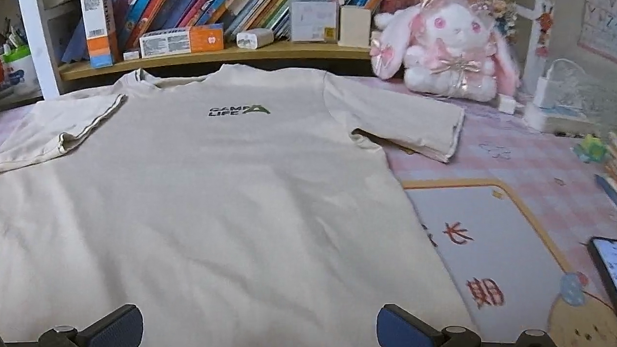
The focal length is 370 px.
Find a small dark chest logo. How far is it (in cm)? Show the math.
Location: (249, 108)
Opposite edges: (209, 111), (267, 109)
Apparent size = √((267 − 209)² + (111 − 109)²) = 58 px
Physical size ≈ 7.4 cm
Distance from the camera = focal length × physical size ÷ apparent size = 370 × 7.4 ÷ 58 = 47.2 cm
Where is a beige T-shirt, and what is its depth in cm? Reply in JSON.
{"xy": [227, 205], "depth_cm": 30.0}
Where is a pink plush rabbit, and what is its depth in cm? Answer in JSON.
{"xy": [452, 51], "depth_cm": 44.2}
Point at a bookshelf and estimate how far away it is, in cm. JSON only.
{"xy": [287, 51], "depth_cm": 55.6}
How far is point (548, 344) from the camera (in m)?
0.07
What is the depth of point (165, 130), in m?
0.41
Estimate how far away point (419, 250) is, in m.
0.25
